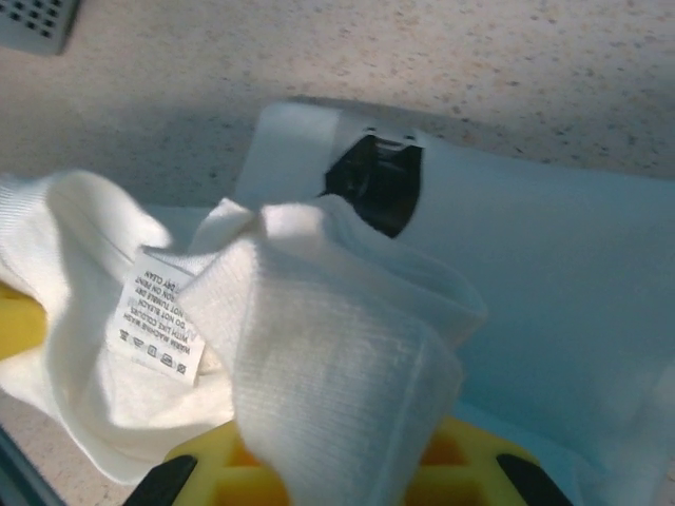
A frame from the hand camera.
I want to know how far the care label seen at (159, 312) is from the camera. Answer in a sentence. The z-distance from the camera to the care label seen at (159, 312) is 13.7 centimeters.
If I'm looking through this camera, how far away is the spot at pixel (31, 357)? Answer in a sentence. In this image, the depth of the spot at pixel (31, 357) is roughly 15.7 centimeters.
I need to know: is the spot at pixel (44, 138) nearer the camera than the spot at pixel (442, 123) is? no
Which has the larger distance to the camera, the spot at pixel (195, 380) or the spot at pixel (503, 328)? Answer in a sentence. Out of the spot at pixel (195, 380) and the spot at pixel (503, 328), the one further from the camera is the spot at pixel (503, 328).
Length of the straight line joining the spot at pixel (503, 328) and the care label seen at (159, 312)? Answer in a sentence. Measured point to point, the spot at pixel (503, 328) and the care label seen at (159, 312) are 13.7 centimeters apart.
